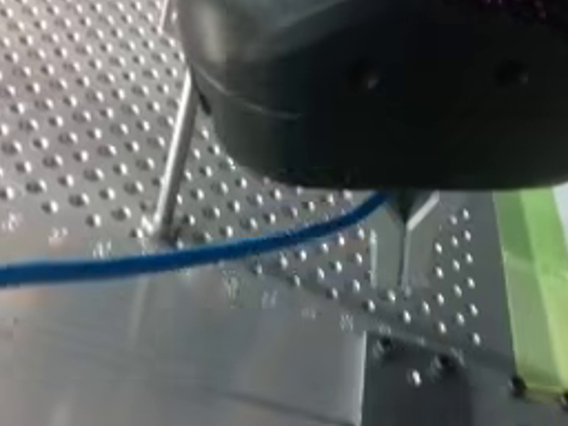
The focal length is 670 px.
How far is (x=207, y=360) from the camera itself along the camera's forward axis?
29.2 centimetres

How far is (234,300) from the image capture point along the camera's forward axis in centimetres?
31.9

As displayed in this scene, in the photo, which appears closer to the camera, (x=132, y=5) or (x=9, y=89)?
(x=9, y=89)

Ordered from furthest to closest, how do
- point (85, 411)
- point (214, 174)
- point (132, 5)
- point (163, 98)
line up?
point (132, 5)
point (163, 98)
point (214, 174)
point (85, 411)

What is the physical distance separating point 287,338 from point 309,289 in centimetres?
3.4

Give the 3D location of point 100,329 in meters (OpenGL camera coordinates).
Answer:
(-0.076, -0.049, -0.289)

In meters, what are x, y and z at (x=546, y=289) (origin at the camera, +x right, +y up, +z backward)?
(0.158, -0.046, -0.392)

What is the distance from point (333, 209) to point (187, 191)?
8.4 centimetres

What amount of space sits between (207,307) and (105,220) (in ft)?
0.218

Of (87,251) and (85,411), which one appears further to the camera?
(87,251)

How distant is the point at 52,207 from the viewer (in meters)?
0.331

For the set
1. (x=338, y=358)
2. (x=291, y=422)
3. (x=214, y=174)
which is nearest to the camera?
(x=291, y=422)

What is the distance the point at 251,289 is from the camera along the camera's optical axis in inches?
12.89

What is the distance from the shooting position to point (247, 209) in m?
0.366

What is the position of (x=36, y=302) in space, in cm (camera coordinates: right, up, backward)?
(-10.2, -3.7, -29.0)

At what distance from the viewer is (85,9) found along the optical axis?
0.456 metres

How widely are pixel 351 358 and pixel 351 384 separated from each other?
1.5cm

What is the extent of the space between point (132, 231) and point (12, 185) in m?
0.058

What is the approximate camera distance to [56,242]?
31.5cm

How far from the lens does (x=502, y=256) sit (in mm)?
402

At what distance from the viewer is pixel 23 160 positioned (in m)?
0.345

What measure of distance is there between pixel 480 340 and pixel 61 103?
26.0cm

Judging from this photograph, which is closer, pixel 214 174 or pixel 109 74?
pixel 214 174
